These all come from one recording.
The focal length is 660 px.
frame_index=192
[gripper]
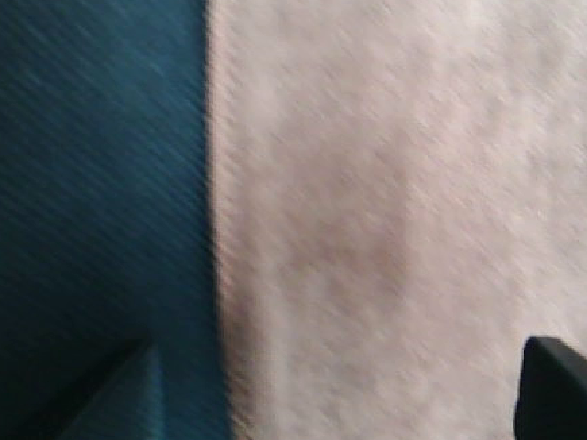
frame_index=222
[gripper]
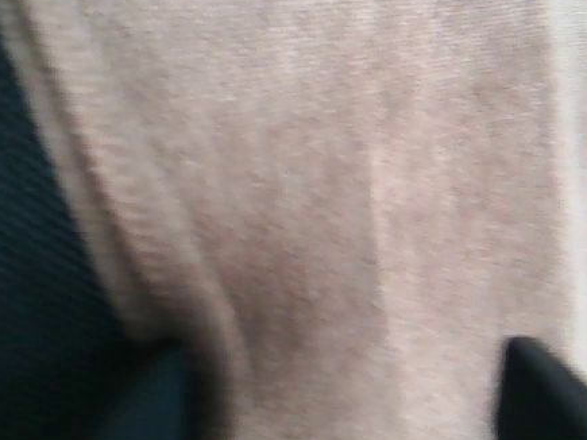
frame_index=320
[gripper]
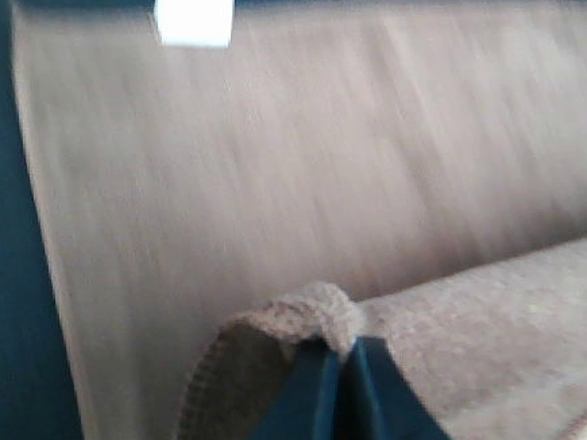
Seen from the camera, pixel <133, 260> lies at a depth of 0.235m.
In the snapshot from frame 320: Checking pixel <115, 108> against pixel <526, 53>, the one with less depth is pixel <115, 108>.
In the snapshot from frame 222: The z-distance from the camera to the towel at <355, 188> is 0.141m.
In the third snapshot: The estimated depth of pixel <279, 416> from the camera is 0.089m.
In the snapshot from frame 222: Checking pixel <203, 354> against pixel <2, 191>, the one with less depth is pixel <2, 191>.
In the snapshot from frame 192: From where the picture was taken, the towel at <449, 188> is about 0.163m away.
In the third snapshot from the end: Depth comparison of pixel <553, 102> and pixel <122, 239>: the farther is pixel <553, 102>.
